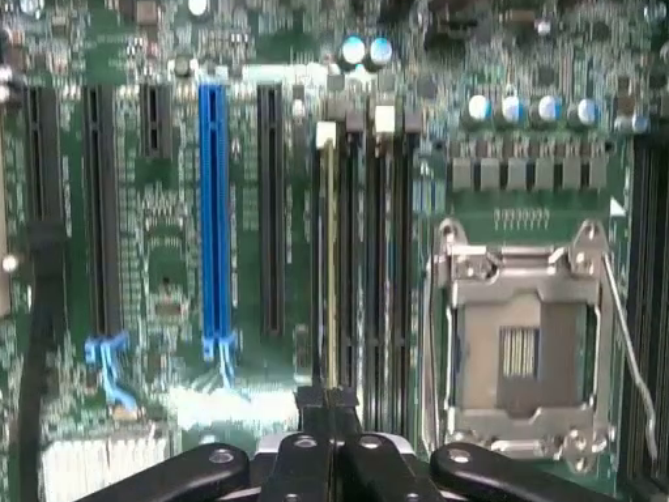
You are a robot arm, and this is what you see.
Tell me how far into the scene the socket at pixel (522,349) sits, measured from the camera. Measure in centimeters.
~20.4 centimeters

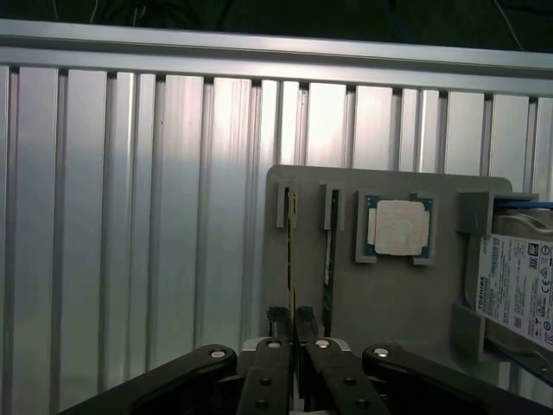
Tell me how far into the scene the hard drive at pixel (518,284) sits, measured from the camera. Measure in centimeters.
~21.8 centimeters

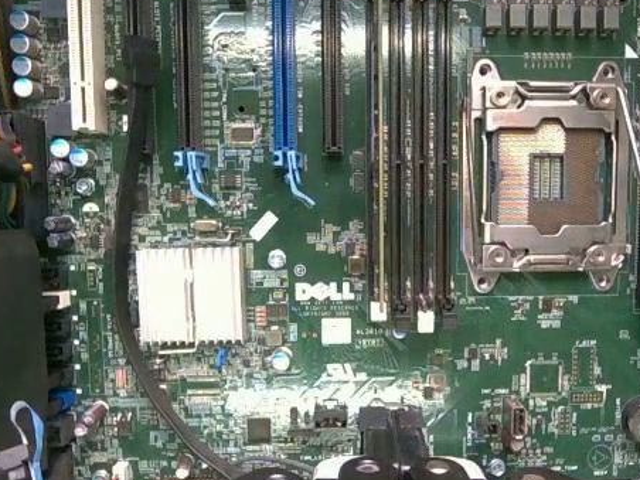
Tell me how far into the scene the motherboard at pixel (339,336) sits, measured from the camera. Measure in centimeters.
~25.1 centimeters

